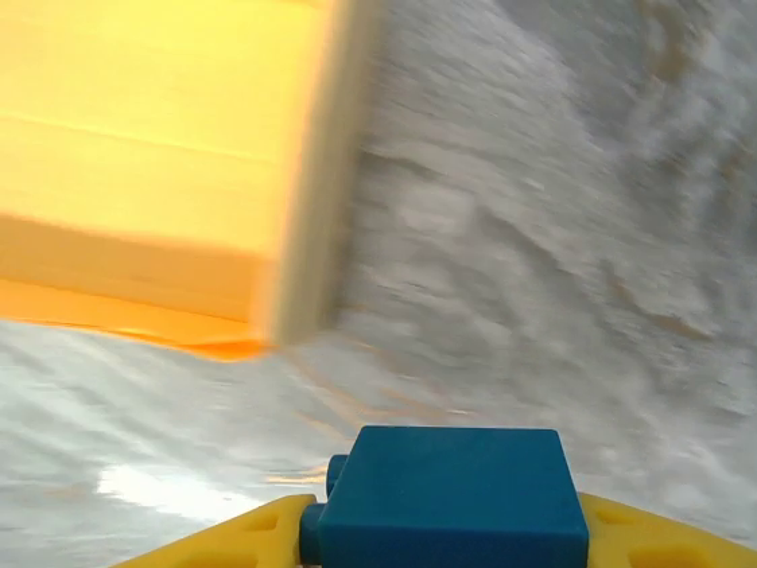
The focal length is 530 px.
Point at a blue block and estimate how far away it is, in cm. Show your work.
Pixel: (447, 539)
Endpoints: (303, 536), (587, 536)
Size in pixels = 587 - 303 = 284 px
True size: about 4.0 cm
Depth = focal length * true size / size in pixels = 530 * 4.0 / 284 = 7.5 cm
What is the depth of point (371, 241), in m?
0.162
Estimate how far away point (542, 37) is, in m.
0.157
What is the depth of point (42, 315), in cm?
16.3
